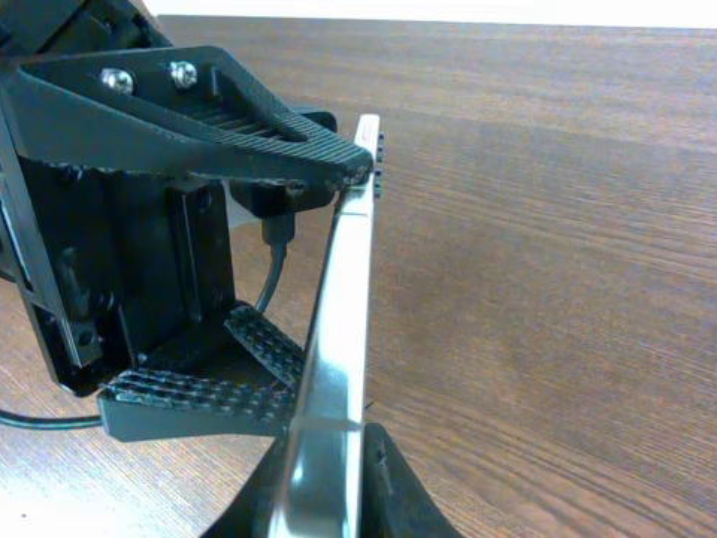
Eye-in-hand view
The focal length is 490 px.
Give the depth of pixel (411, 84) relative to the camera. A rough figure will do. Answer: 19 in
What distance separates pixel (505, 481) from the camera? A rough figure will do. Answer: 10 in
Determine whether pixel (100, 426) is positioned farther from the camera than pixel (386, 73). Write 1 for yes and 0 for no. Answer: 0
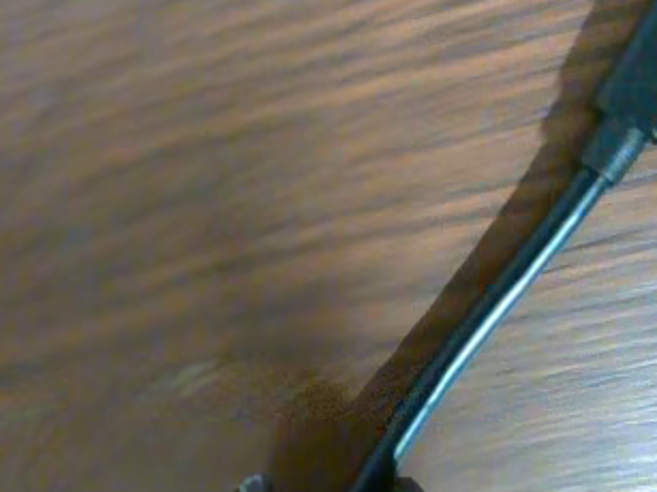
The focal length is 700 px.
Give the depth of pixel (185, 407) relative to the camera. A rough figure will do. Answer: 4 in
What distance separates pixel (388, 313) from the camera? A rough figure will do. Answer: 4 in
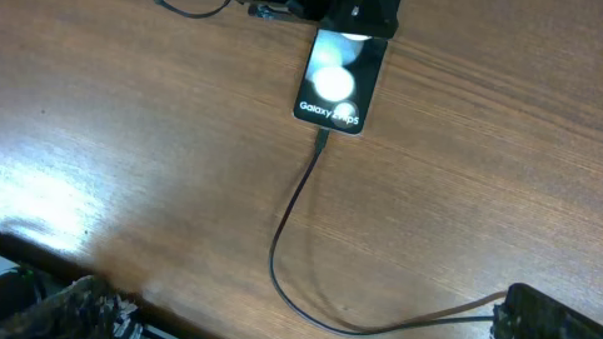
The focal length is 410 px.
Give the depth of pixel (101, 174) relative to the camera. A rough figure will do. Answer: 18 in
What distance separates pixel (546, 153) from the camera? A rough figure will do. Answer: 15 in
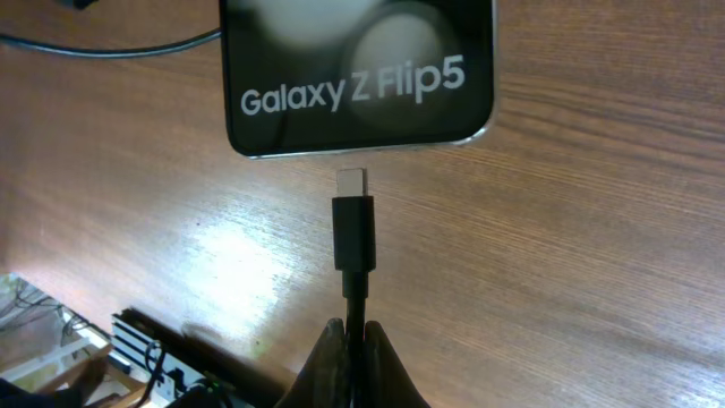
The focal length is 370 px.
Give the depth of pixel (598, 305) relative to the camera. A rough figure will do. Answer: 10 in
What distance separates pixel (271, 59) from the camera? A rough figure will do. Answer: 4 in
